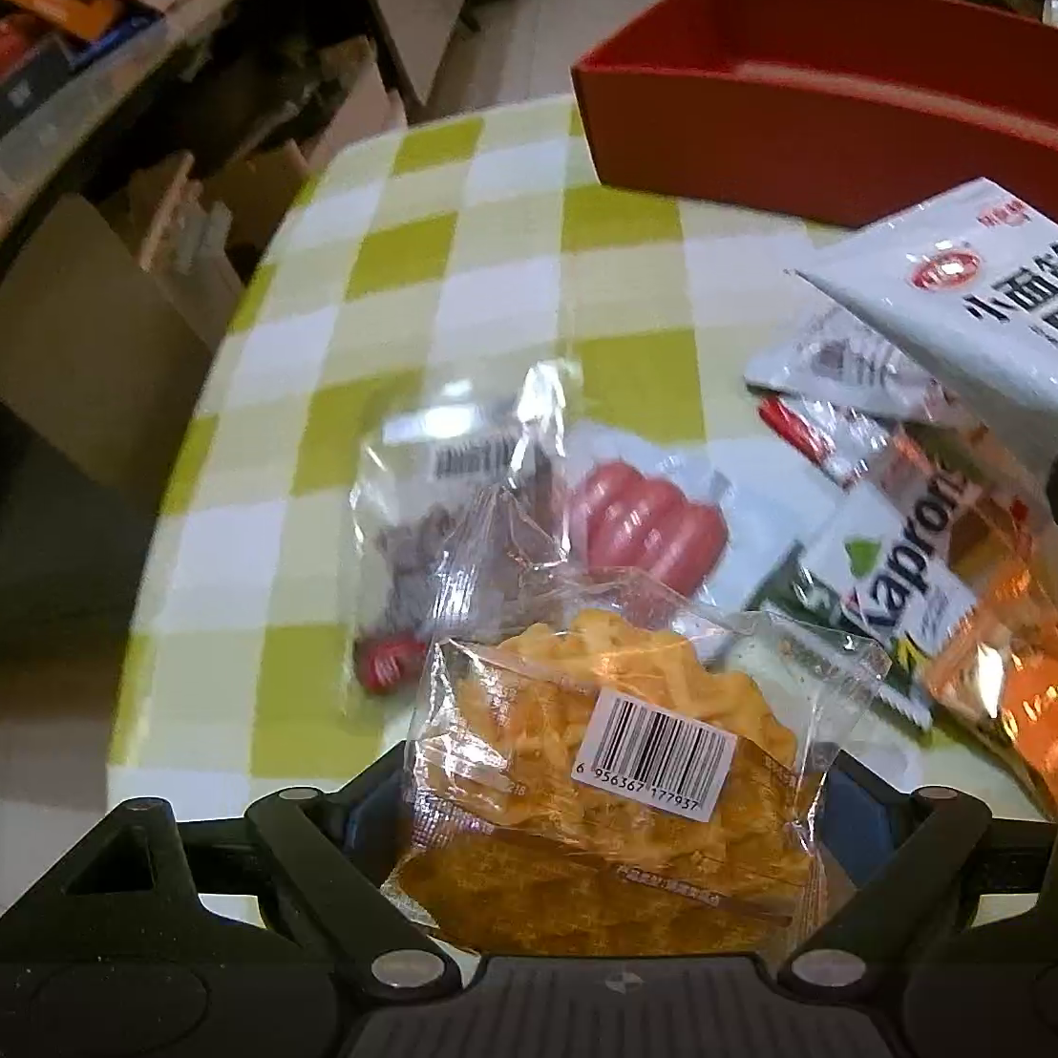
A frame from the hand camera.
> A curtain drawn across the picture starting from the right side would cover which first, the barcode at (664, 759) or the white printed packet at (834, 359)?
the white printed packet
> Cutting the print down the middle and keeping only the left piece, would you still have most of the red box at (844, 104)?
no
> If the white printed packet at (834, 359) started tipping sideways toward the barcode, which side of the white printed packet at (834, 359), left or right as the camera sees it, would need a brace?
left
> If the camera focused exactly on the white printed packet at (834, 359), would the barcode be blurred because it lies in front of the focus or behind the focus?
in front of the focus
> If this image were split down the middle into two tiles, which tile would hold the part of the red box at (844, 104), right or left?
right
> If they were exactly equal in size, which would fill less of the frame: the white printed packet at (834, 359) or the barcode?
the white printed packet
